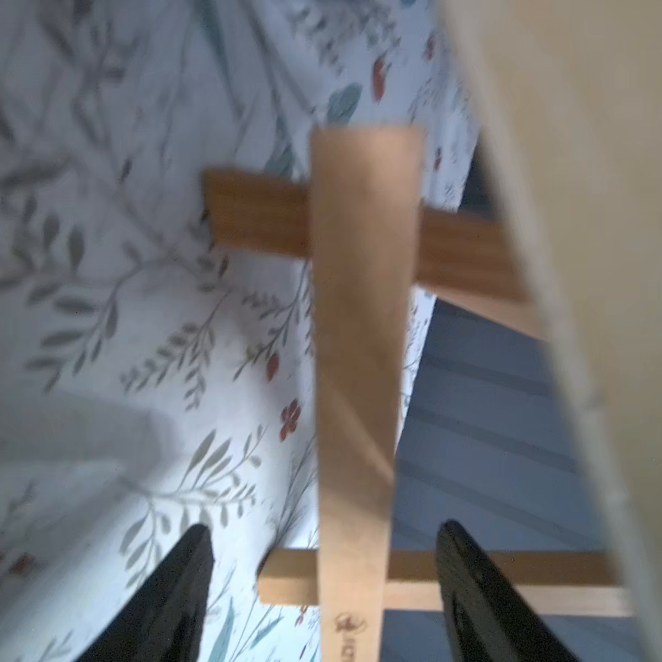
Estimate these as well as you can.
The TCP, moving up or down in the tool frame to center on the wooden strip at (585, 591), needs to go 4.4 centimeters down.
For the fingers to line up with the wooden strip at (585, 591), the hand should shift 9.0 centimeters right.
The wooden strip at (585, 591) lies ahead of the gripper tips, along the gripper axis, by 1.4 centimeters.
